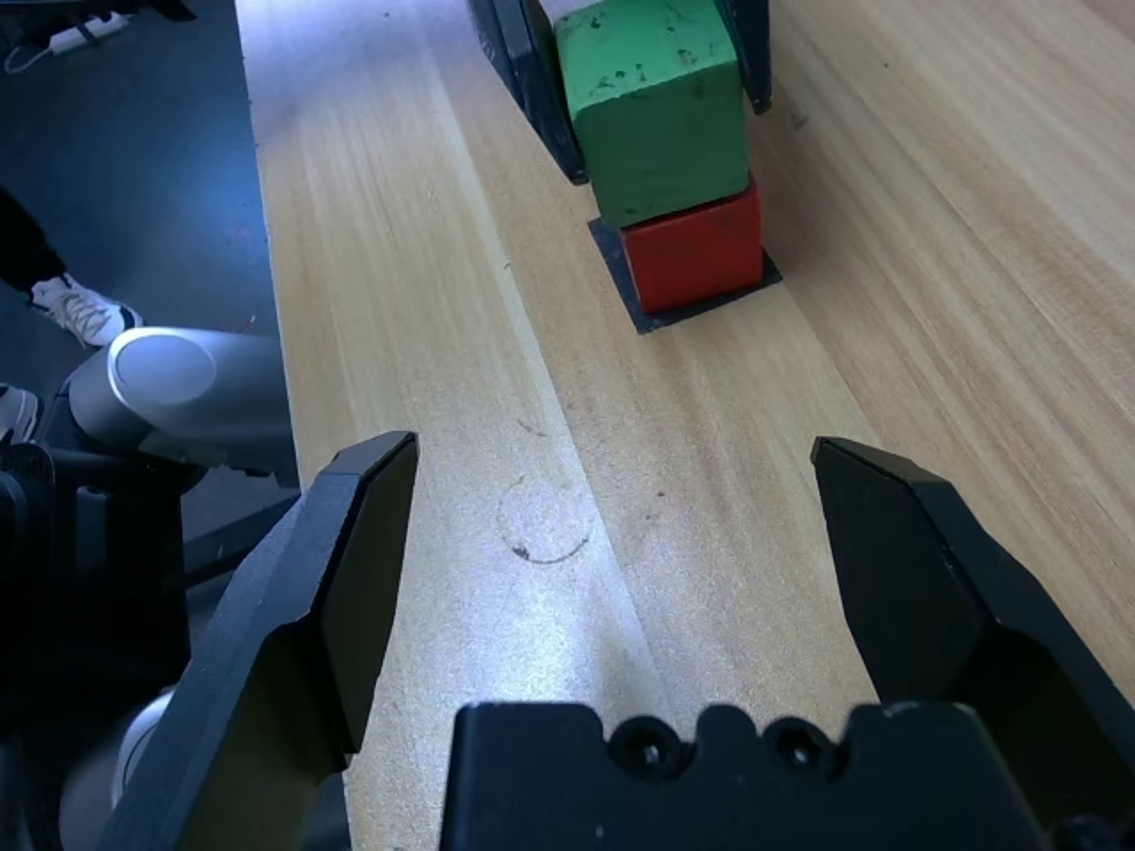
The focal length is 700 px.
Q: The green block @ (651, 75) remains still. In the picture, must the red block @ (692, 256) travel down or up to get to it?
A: Up.
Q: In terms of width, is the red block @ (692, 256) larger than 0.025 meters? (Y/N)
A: Y.
